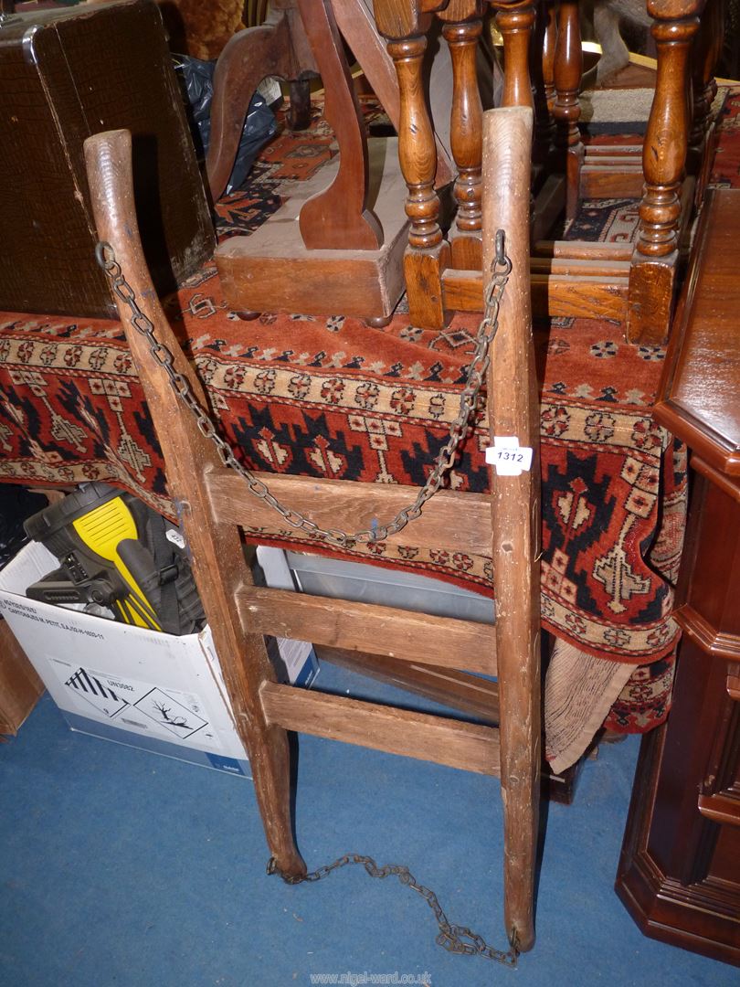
(1) The wooden post seen at (512, 515) from the black plastic bag seen at (202, 116), distance?
Solution: 117 centimeters
(2) The wooden post seen at (512, 515): how long?
Solution: 84 centimeters
(3) What's the depth to the wooden post seen at (512, 515)?
Solution: 115 centimeters
